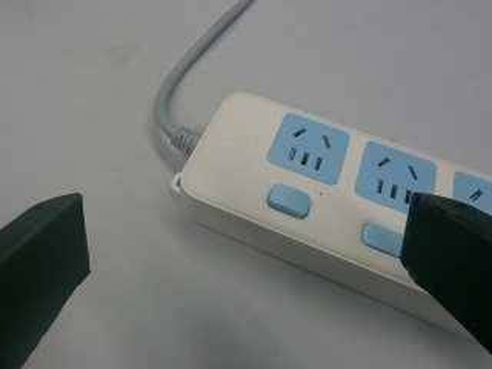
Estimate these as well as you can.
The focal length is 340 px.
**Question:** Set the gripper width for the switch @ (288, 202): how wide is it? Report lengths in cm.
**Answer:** ~1.3 centimeters

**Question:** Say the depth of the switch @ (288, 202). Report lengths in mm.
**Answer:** ~146 millimeters

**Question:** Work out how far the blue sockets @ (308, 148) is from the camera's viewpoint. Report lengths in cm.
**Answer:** ~16.4 centimeters

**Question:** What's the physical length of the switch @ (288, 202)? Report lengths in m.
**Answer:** ~0.019 meters

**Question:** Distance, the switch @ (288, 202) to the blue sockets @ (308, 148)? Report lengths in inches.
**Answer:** ~1.3 inches

